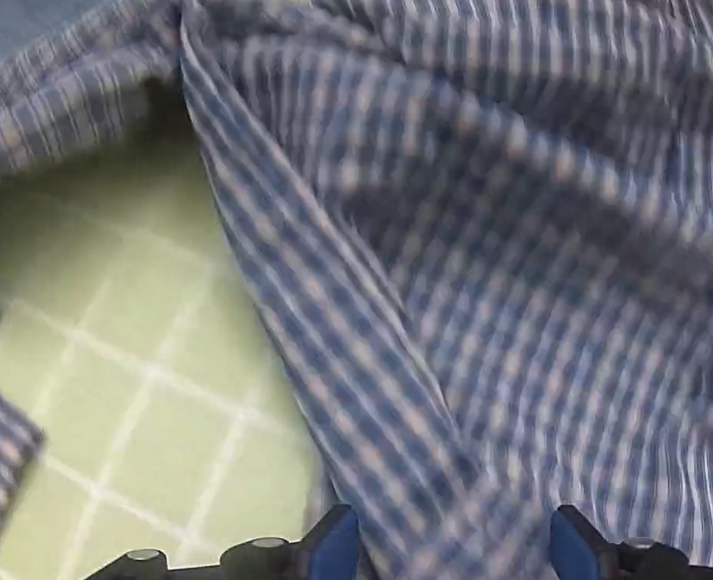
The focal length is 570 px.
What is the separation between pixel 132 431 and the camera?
186 mm

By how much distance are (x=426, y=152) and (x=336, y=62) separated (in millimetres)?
49

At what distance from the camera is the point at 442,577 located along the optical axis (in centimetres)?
15.3

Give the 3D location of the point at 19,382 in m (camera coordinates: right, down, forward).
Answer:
(-0.132, 0.029, 0.192)

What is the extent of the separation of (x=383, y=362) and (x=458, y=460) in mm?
38

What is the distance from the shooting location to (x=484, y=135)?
195 mm

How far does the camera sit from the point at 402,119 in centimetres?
19.5

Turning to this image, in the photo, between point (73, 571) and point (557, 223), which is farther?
point (557, 223)

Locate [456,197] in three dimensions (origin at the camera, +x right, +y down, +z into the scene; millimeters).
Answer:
(35, -33, 202)

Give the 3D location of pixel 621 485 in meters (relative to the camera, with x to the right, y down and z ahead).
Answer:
(0.088, 0.065, 0.169)

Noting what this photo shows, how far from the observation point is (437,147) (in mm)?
198

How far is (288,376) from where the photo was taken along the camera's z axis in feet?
0.591

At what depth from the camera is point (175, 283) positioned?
21.3cm

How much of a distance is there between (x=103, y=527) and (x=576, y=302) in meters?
0.186

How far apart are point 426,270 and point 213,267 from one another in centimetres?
8.1

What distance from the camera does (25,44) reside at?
0.896 feet

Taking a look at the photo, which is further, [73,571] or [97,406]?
[97,406]

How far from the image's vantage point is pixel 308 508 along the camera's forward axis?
0.570 feet

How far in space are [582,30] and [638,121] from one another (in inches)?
1.80

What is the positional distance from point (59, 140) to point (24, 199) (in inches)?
3.09
